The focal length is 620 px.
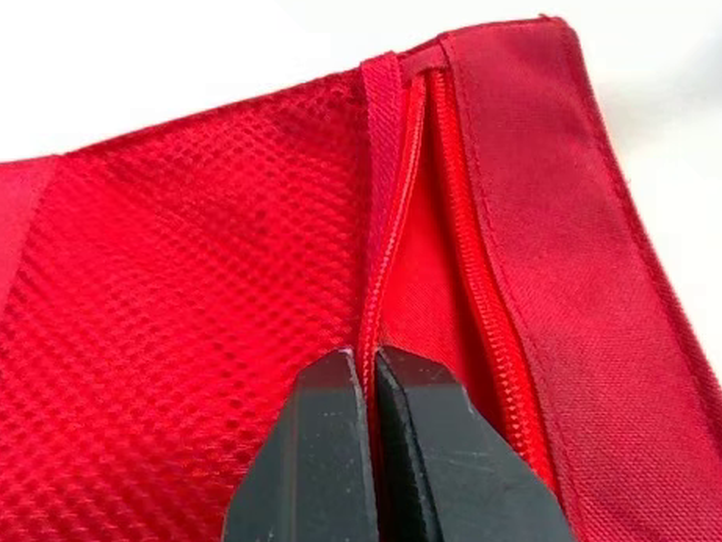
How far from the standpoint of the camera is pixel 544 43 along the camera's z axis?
144 millimetres

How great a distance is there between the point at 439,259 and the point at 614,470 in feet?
0.15

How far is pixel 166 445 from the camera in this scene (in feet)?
0.35

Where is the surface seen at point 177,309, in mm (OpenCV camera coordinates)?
(-38, 8, 125)

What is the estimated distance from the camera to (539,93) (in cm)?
13.7

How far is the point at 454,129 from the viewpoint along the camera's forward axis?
0.13m

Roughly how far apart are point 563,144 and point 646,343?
4.6cm

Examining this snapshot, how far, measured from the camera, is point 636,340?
0.11 meters

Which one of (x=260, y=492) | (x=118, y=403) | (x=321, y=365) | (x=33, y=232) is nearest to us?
(x=260, y=492)

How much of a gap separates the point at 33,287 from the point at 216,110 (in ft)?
0.21

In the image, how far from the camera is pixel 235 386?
111 mm

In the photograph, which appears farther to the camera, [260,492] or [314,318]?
[314,318]

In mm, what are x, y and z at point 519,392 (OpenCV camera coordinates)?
(25, 20, 99)

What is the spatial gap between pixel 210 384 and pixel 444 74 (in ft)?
0.27

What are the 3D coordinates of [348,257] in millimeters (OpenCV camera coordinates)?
(-3, -2, 122)

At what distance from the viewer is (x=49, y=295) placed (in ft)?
0.45

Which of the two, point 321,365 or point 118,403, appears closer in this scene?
point 321,365

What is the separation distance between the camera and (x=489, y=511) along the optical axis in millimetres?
60

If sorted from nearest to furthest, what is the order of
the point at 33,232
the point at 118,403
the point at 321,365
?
the point at 321,365, the point at 118,403, the point at 33,232

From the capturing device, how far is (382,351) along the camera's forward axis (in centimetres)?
9.0

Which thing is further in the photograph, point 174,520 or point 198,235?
point 198,235

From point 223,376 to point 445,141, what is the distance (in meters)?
0.06

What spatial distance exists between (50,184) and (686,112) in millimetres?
161
